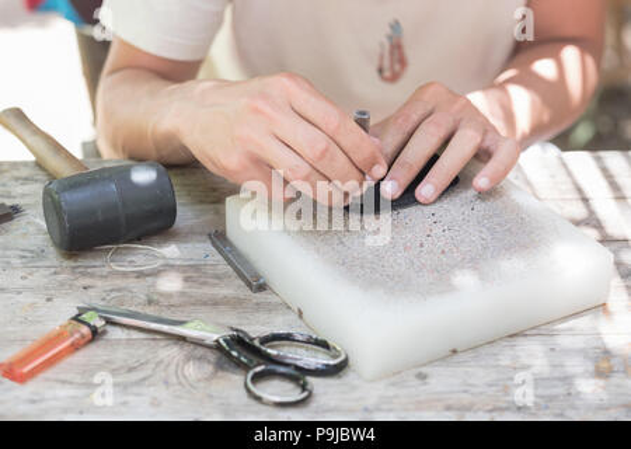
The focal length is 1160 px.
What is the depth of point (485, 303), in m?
0.873
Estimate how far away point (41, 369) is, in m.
0.854
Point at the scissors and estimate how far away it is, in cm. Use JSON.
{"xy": [246, 350], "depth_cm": 86.2}
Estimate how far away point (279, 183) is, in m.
0.975
